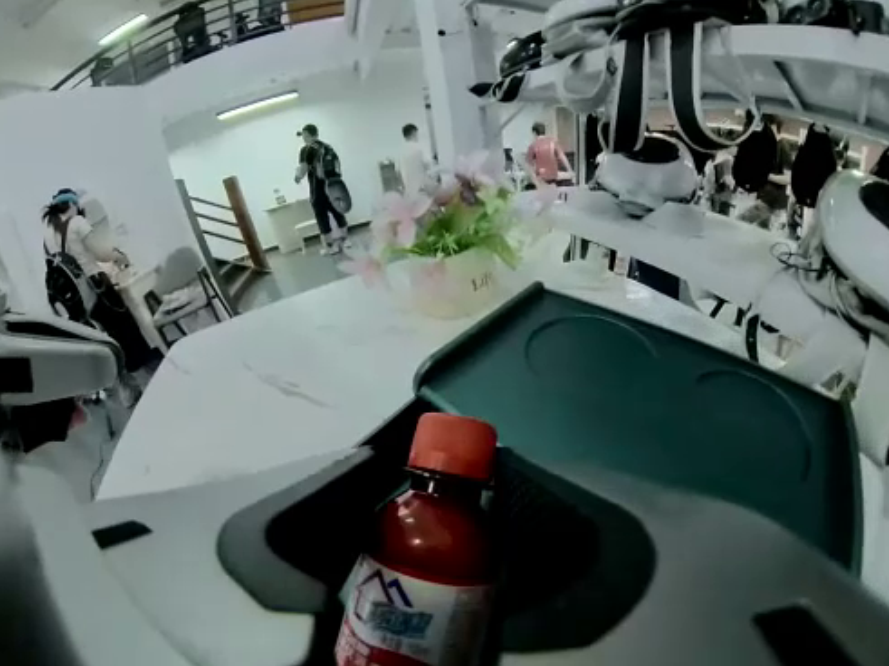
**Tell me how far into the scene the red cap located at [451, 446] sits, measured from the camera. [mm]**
88 mm.

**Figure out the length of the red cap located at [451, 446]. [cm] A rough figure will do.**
3 cm.

